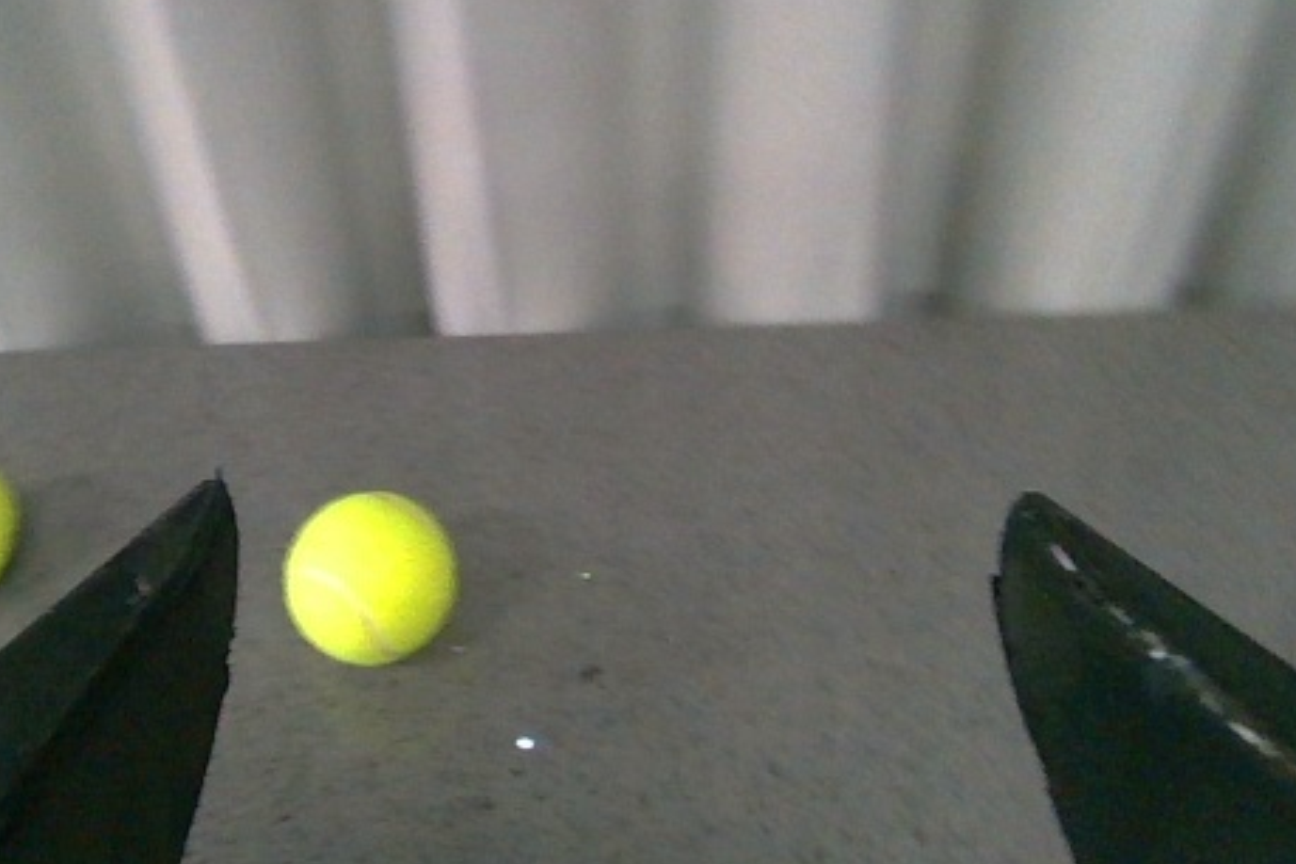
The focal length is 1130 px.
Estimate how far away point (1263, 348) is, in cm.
59.2
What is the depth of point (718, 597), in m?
0.486
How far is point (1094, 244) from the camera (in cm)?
61.2
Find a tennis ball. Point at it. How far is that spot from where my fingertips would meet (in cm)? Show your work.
Where the fingertips would meet: at (597, 520), depth: about 10.0 cm
Tennis ball: at (374, 566), depth: about 44.6 cm
Forward = object depth - fingertip depth = 44.6 - 10.0 = 34.6 cm
Right of the fingertips: about -6.1 cm
Down from the fingertips: about 9.6 cm
Straight-line distance = sqrt(forward^2 + right^2 + down^2) = sqrt(34.6^2 + (-6.1)^2 + 9.6^2) = 36.4 cm
